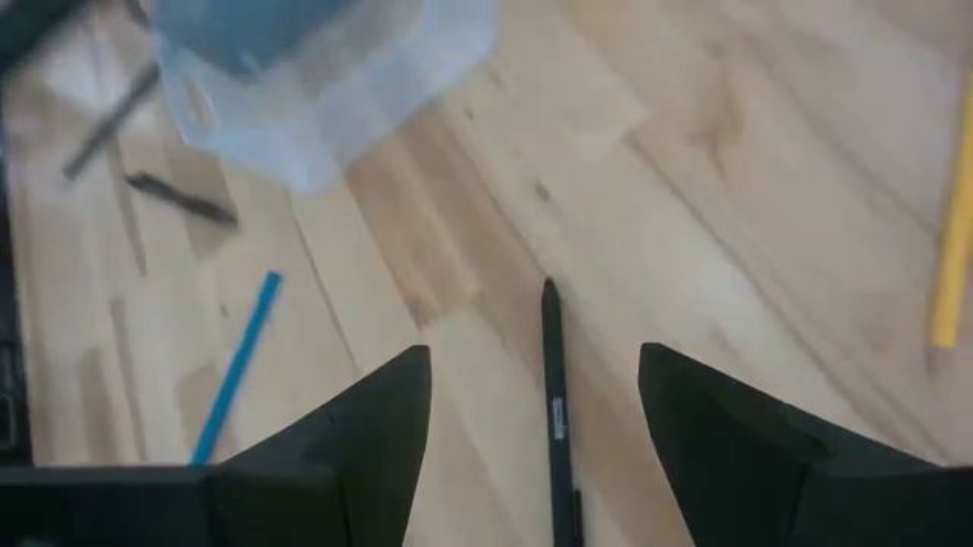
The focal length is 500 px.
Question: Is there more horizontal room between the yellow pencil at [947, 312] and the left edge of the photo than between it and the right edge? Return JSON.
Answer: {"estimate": "yes"}

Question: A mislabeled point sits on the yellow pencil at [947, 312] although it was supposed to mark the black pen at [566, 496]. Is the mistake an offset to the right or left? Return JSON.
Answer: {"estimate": "right"}

